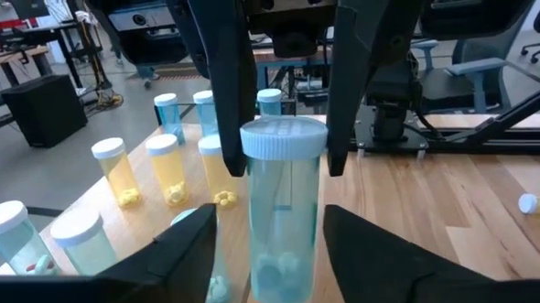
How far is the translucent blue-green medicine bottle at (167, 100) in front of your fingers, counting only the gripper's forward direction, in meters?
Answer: About 0.258 m
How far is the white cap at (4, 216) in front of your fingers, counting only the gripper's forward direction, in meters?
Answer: About 0.061 m
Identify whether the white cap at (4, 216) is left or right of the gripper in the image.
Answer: Left
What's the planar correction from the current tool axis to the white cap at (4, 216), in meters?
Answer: Left: 0.160 m, down: 0.034 m
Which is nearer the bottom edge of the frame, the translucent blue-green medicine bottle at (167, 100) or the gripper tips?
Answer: The gripper tips
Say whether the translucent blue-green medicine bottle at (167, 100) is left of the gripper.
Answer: Yes
